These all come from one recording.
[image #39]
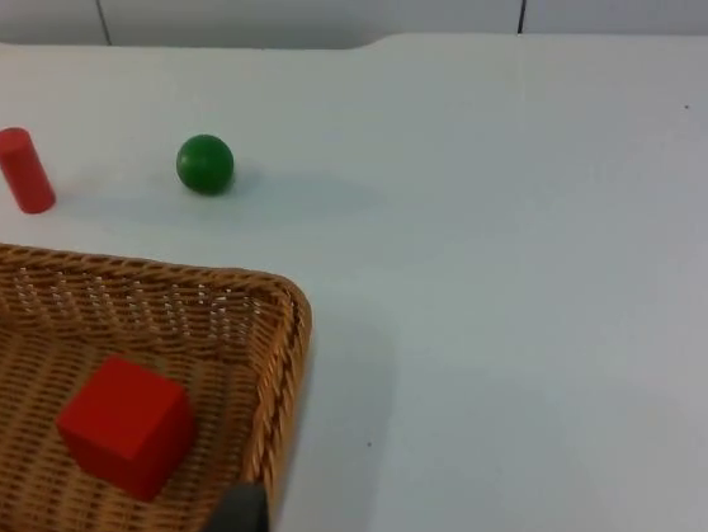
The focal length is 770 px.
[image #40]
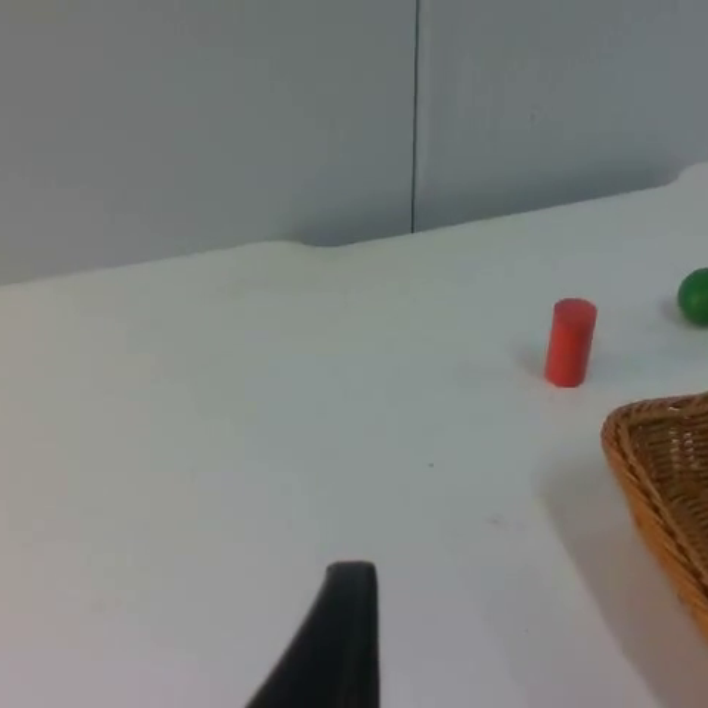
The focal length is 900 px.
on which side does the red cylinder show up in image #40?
right
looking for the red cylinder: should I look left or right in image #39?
left
